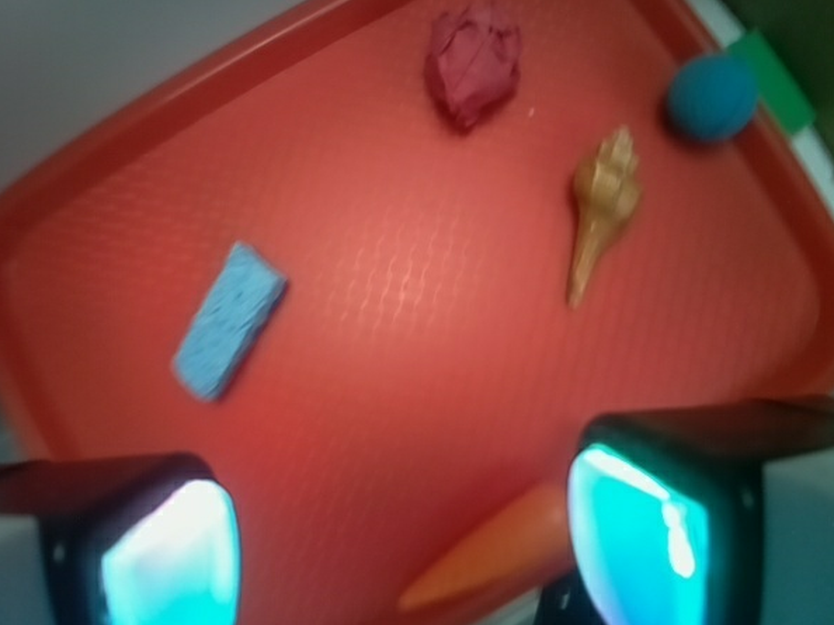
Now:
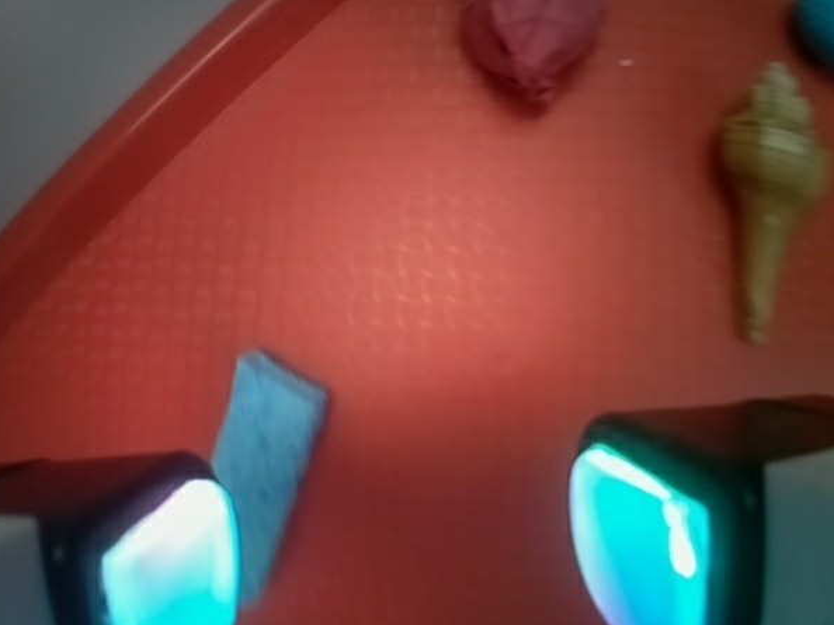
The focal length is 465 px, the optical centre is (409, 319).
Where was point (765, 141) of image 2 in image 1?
[595, 175]
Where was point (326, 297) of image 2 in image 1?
[300, 222]
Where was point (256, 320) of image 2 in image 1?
[249, 228]
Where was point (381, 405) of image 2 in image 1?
[321, 299]
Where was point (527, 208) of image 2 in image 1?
[443, 192]
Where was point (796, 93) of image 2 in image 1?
[630, 147]
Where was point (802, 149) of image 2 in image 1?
[619, 185]
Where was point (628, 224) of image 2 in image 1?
[507, 215]
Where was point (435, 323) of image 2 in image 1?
[368, 253]
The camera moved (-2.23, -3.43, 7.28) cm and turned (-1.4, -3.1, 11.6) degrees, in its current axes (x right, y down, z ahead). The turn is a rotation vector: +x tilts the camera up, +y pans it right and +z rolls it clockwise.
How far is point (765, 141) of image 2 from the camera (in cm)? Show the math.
Match in image 1: (595, 175)
Lens distortion: too large to triangulate
Estimated depth ≈ 12.1 cm
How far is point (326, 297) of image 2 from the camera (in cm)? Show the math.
Match in image 1: (300, 222)
Lens distortion: small
Corrected for the turn = (300, 222) rotated by (1.4, 3.1, -11.6) degrees = (307, 233)
Disparity in y = 233 − 297 = -64 px
Pixels from centre = 233 − 319 = -86 px
Depth = (focal length × move down − pixels from centre × move ahead) / disparity = (465 × (-3.43) − (-86) × 7.28) / (-64) = (-1594.95 − (-626.08)) / (-64) = -968.87 / (-64) = 15.1 cm
